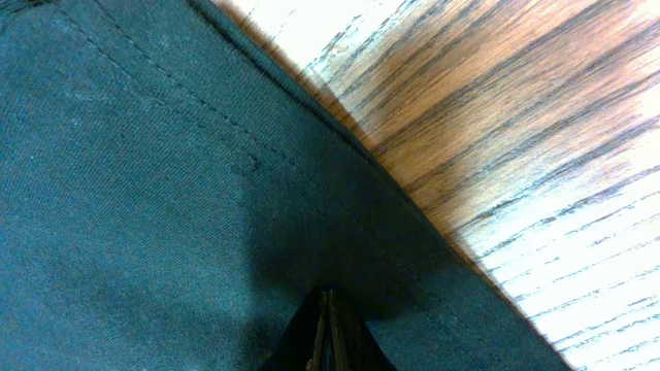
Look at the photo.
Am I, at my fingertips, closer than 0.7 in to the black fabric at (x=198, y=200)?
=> No
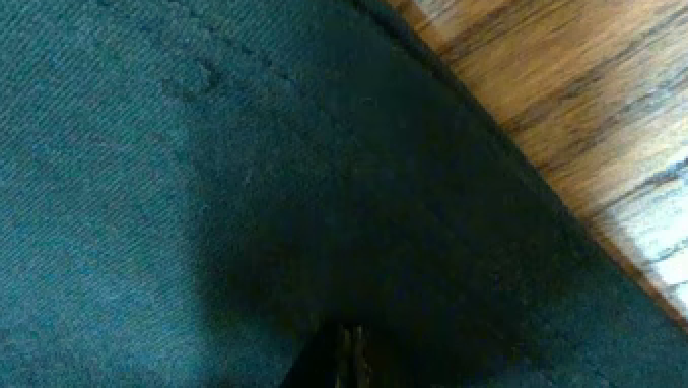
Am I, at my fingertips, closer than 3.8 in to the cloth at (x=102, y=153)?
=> Yes
